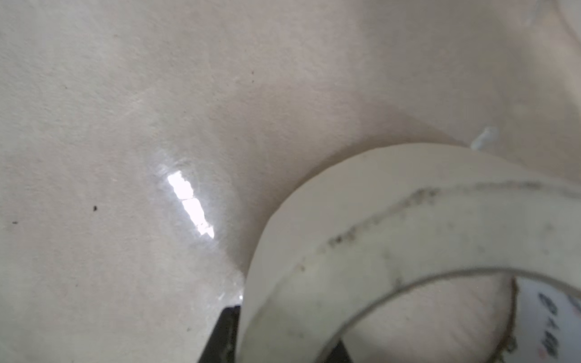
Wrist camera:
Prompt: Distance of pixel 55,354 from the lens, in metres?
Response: 0.119 m

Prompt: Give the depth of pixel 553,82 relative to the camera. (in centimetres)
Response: 10.0 cm

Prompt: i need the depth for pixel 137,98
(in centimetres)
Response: 10.0 cm

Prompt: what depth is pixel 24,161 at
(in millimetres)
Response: 104 mm

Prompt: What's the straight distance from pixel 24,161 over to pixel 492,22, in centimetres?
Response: 16.6 cm

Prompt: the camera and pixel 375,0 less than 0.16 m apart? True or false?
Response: true

